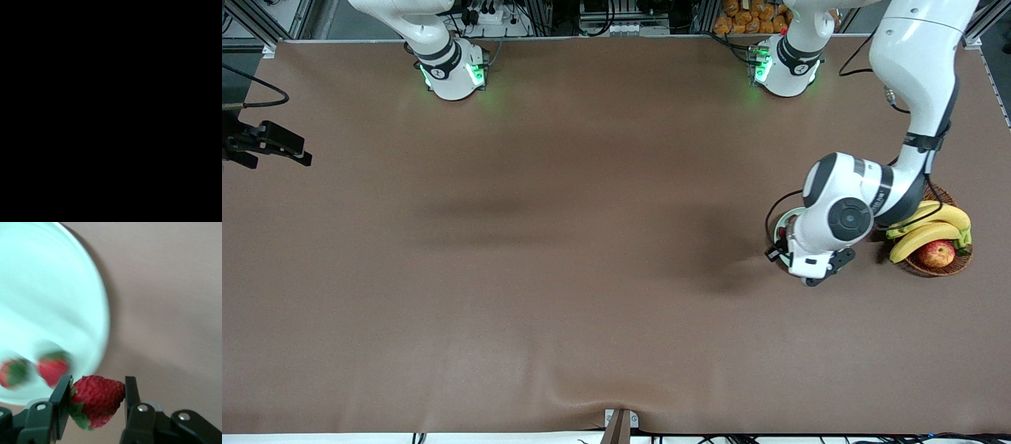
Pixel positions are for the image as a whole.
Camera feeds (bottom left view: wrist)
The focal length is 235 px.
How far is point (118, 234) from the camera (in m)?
0.21
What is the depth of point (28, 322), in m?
0.24
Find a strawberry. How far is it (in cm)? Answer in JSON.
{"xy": [96, 398], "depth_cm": 13.3}
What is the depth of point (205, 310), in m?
0.21
